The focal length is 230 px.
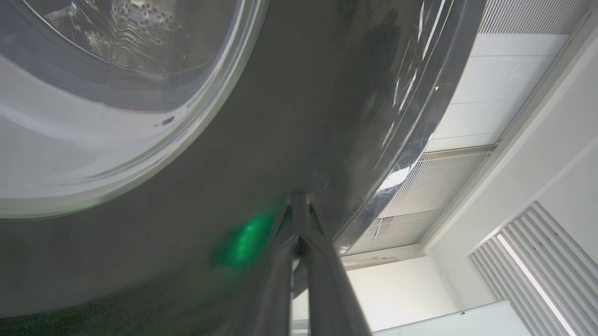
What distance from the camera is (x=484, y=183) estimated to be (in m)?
2.05
